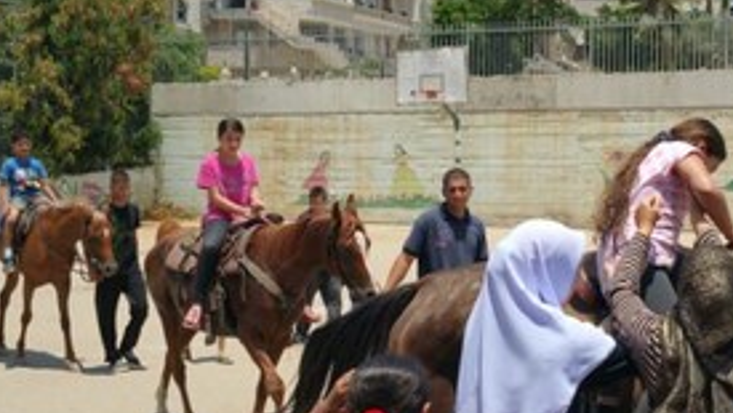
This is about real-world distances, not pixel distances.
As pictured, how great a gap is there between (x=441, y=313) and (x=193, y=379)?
7.56 meters

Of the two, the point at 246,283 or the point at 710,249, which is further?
the point at 246,283

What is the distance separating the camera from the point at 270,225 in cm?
1052

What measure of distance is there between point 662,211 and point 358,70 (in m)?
29.3

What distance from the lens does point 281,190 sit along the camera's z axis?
3419cm

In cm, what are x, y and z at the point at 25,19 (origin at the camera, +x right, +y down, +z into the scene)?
(-776, -428, 3230)

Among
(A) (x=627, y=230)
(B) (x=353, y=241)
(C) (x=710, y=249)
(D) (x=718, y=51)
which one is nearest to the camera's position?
(C) (x=710, y=249)

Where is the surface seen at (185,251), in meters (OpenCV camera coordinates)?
(-1.40, 0.35, 10.88)

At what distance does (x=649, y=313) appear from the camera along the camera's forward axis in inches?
165

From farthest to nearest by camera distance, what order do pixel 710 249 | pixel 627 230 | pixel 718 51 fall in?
1. pixel 718 51
2. pixel 627 230
3. pixel 710 249

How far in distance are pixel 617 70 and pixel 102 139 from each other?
40.9 feet

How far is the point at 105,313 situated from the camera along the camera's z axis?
13.3 m

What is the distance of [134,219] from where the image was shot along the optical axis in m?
13.6

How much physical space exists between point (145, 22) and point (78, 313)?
17048 mm

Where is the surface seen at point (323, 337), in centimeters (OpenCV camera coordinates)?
(-18, 58, 606)

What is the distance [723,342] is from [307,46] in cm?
4508

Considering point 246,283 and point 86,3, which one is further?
point 86,3

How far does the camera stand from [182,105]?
3538 cm

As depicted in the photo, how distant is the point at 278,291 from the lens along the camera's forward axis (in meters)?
9.90

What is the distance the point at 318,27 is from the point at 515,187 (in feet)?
159

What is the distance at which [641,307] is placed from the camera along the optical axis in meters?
4.20

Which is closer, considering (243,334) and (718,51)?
(243,334)

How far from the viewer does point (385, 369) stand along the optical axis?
3.29m
